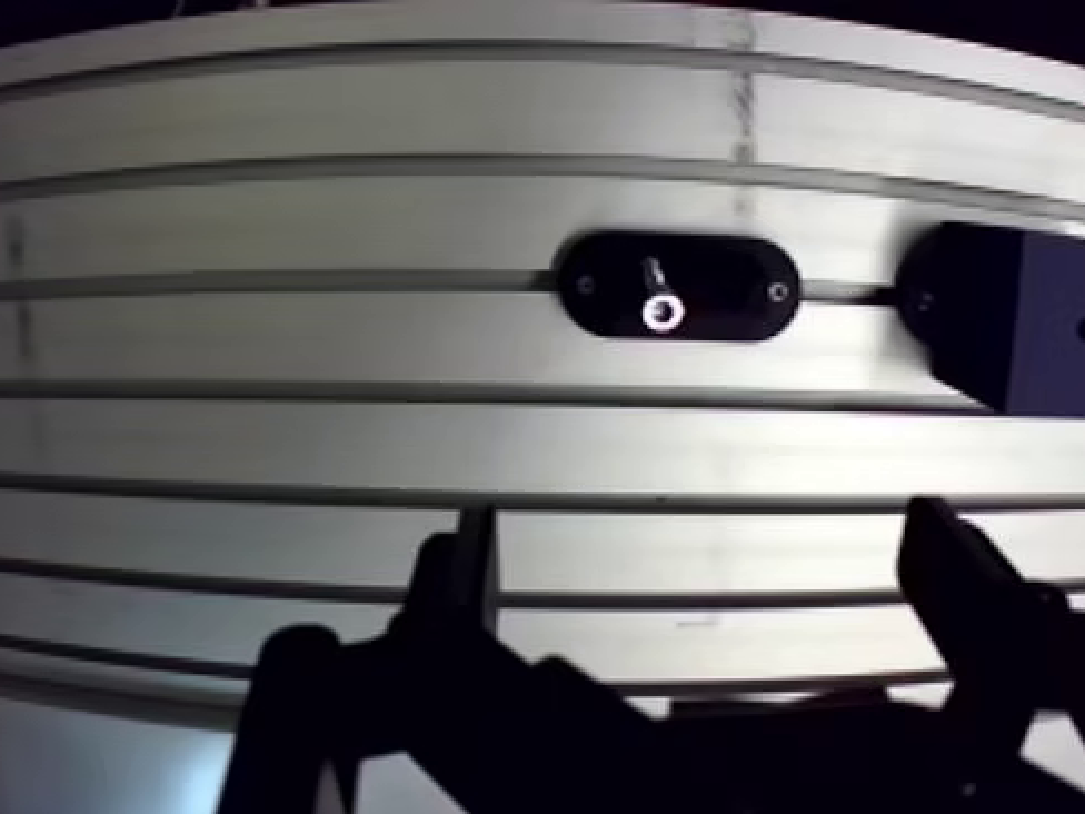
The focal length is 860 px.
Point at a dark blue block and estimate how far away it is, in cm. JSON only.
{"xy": [1023, 303], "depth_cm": 29.5}
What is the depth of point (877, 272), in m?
0.362
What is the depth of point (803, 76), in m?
0.341
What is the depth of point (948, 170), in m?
0.349
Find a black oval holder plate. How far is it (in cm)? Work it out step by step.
Pixel: (728, 274)
Edge pixels: (558, 282), (800, 292)
Span in pixels = √((800 - 558)² + (292 - 282)²) = 242 px
True span ≈ 10.4 cm
Distance = focal length × true span / span in pixels = 860 × 10.4 / 242 = 37.0 cm
